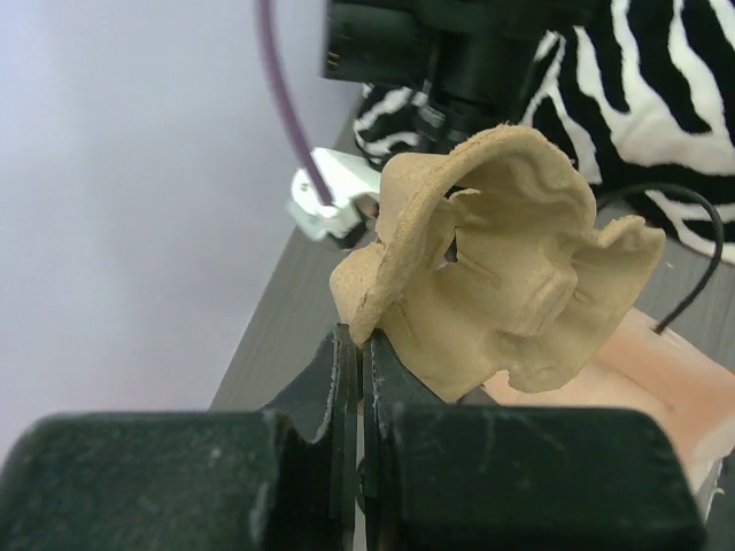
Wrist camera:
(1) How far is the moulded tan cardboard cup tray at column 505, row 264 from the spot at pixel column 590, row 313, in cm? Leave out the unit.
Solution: 6.2
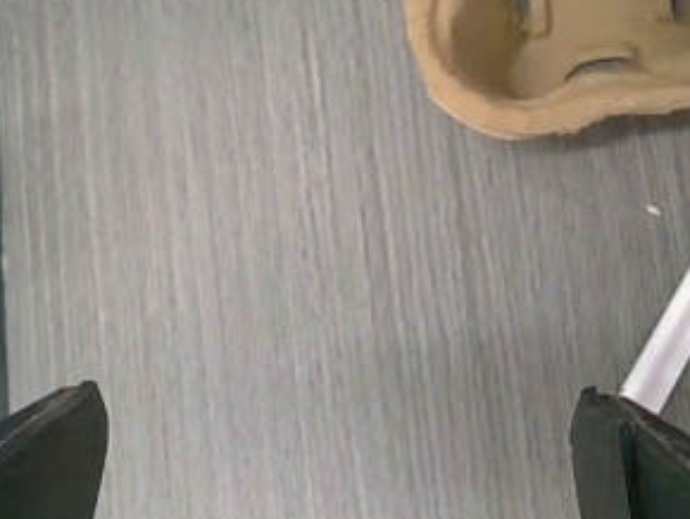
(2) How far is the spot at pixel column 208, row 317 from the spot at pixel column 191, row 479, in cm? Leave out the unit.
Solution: 5.2
